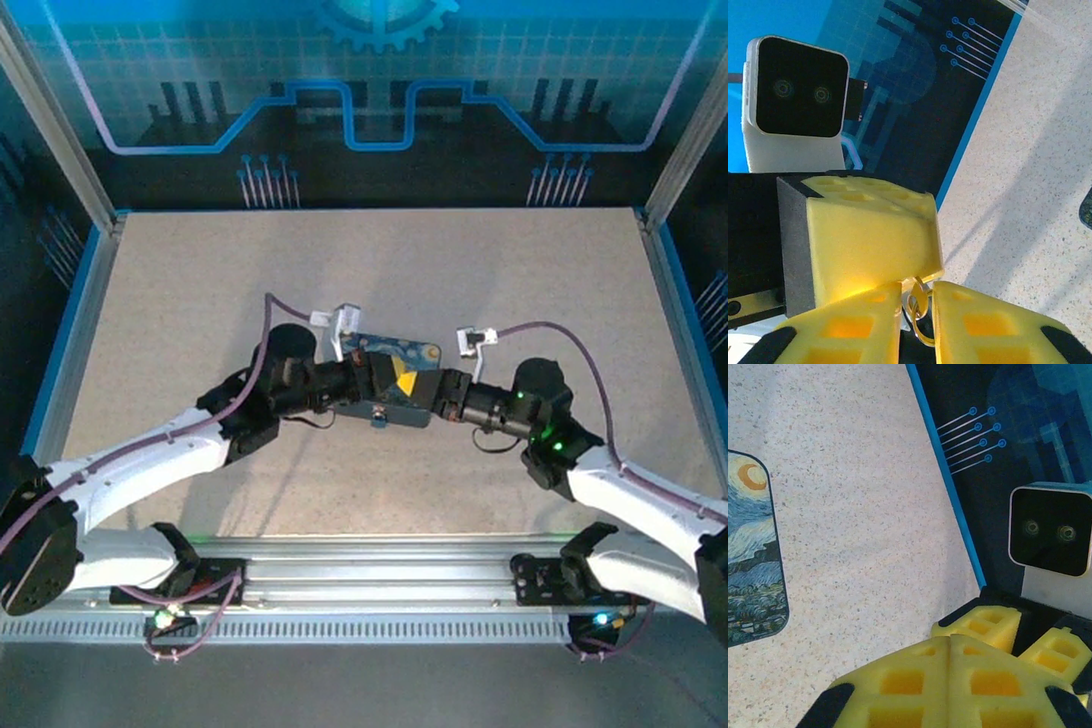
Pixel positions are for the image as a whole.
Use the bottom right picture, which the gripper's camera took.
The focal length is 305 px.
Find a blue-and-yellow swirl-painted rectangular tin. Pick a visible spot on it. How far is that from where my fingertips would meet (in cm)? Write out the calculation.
Where the fingertips would meet: at (948, 652), depth: about 9.3 cm
Blue-and-yellow swirl-painted rectangular tin: at (734, 549), depth: about 19.1 cm
Ahead = object depth - fingertip depth = 19.1 - 9.3 = 9.8 cm
Right of the fingertips: about -13.5 cm
Down from the fingertips: about -2.8 cm
Straight-line distance = sqrt(ahead^2 + right^2 + down^2) = sqrt(9.8^2 + (-13.5)^2 + (-2.8)^2) = 16.9 cm
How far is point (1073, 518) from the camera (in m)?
0.140
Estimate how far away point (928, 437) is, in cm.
65.3
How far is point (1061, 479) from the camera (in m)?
0.615
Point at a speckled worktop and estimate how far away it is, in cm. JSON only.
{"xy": [852, 471], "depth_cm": 41.8}
